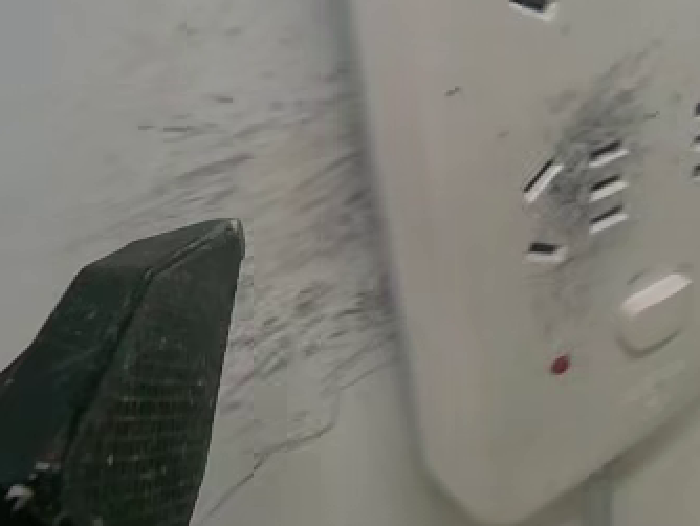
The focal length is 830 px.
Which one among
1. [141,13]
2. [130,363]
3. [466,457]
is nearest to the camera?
[130,363]

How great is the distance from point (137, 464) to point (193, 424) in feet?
0.043

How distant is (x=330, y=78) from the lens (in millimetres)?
123

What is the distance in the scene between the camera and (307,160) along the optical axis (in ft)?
0.420

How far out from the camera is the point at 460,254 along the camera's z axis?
0.131 meters

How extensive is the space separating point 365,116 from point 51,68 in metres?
0.044

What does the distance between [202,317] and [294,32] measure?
4.8cm

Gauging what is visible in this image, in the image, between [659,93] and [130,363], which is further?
[659,93]

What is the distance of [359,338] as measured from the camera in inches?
5.77

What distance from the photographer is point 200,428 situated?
3.49 inches

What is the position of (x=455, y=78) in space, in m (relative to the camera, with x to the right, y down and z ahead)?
(0.015, -0.026, 0.114)

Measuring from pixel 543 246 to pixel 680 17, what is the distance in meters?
0.043

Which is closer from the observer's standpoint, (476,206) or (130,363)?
(130,363)

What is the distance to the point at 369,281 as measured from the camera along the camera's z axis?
0.142 meters

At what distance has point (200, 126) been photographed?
12.0 centimetres

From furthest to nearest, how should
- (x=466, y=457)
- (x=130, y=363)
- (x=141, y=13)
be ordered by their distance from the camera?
(x=466, y=457) → (x=141, y=13) → (x=130, y=363)

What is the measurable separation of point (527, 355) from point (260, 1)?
75 mm

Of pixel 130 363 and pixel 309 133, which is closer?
pixel 130 363

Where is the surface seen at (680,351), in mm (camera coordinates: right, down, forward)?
(68, 18, 165)

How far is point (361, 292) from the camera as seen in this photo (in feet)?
0.466

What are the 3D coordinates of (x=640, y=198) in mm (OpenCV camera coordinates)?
(50, -11, 137)

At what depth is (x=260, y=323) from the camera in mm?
138

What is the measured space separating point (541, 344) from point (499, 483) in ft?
0.109
